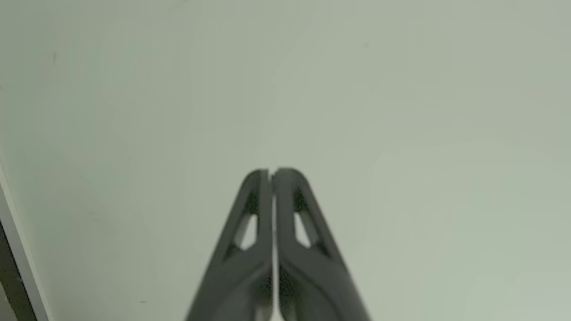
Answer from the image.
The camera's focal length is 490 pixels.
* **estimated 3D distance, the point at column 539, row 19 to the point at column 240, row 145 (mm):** 434
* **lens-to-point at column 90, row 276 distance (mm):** 869
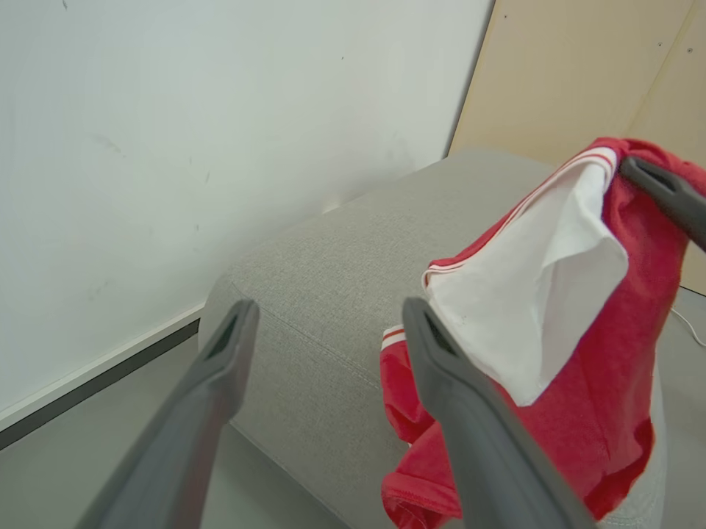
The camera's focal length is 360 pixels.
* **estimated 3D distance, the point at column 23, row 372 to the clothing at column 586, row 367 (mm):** 712
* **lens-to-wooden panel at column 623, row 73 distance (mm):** 1057
